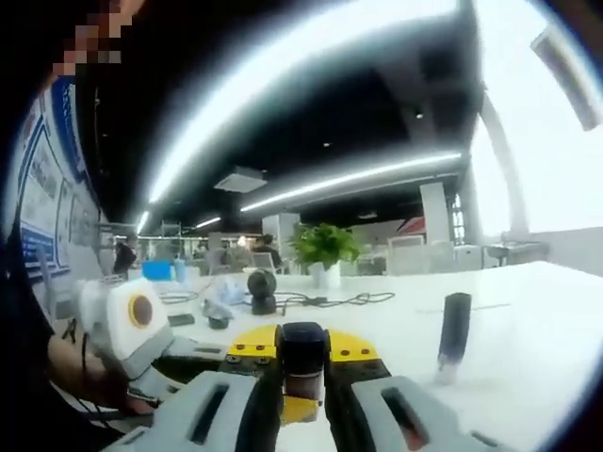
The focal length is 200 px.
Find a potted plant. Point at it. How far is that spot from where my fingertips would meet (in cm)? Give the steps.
Where the fingertips would meet: pixel (327, 313), depth ≈ 12.8 cm
Potted plant: pixel (323, 245), depth ≈ 88.6 cm
Forward = object depth - fingertip depth = 88.6 - 12.8 = 75.8 cm
Right of the fingertips ≈ 4.6 cm
Down from the fingertips ≈ 0.2 cm
Total distance = √(forward² + right² + down²) = √(75.8² + 4.6² + 0.2²) = 75.9 cm
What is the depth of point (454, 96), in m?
1.602
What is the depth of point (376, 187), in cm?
441.7
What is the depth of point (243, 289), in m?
0.719
